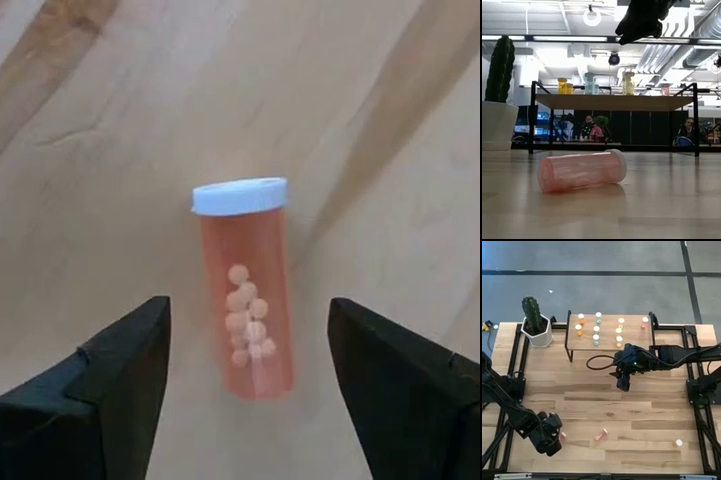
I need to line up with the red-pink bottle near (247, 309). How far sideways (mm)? The TCP must translate sideways to align with the red-pink bottle near (247, 309), by 2 mm left.
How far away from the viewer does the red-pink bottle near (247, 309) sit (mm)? The red-pink bottle near (247, 309) lies at roughly 123 mm from the camera.
